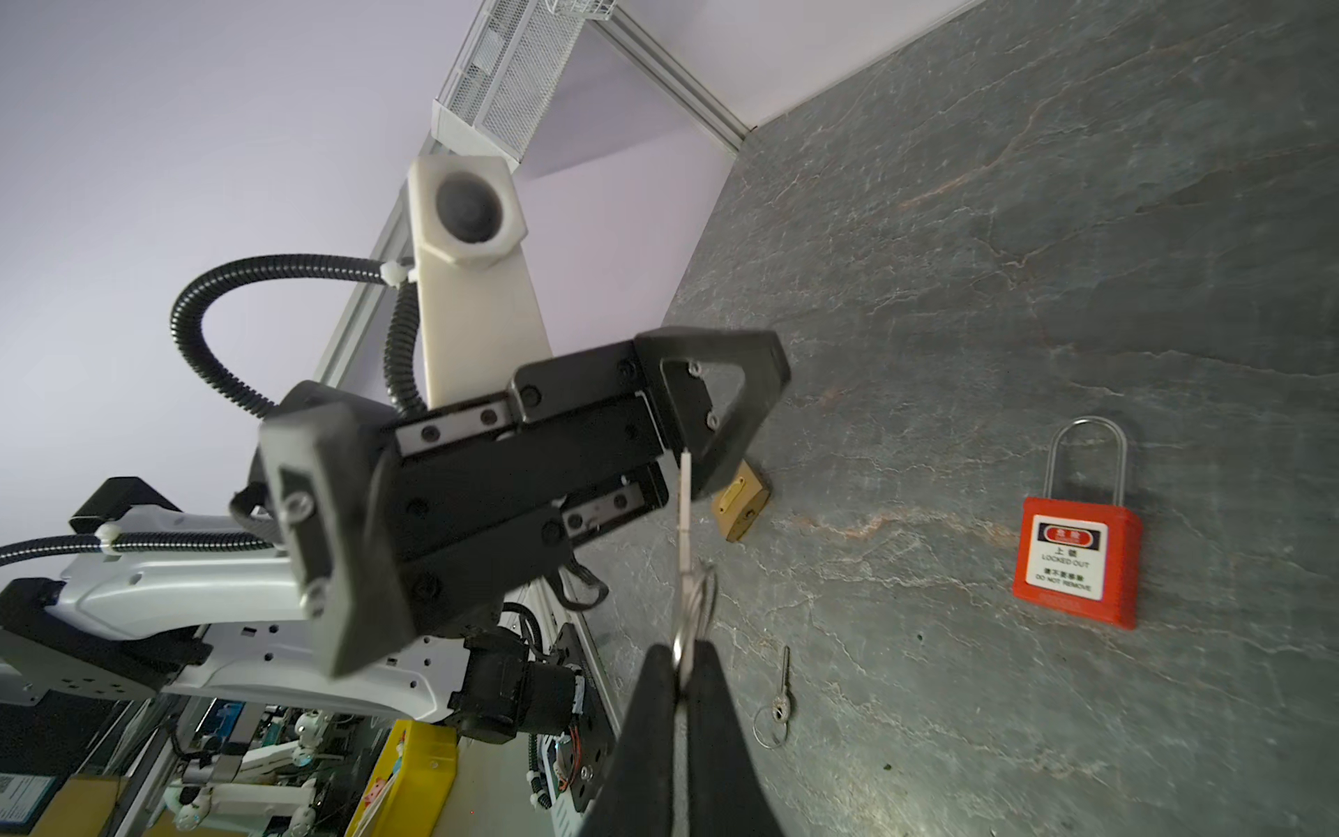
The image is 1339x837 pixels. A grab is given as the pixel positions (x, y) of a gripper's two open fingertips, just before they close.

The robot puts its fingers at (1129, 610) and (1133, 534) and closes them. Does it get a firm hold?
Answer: No

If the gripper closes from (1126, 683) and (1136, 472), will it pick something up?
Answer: Yes

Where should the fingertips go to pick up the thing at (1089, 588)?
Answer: [[1008, 548], [1174, 580]]

